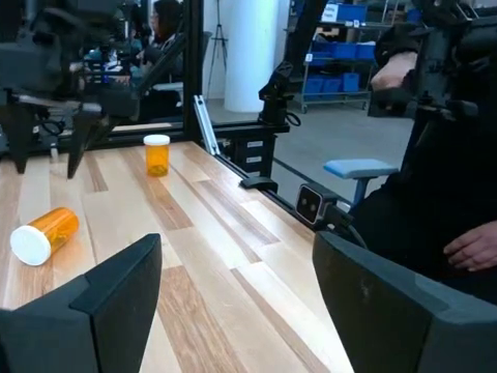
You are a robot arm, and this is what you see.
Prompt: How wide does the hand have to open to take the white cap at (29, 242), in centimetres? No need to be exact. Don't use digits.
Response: five centimetres

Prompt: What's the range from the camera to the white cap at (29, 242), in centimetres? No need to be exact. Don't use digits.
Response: thirty-six centimetres

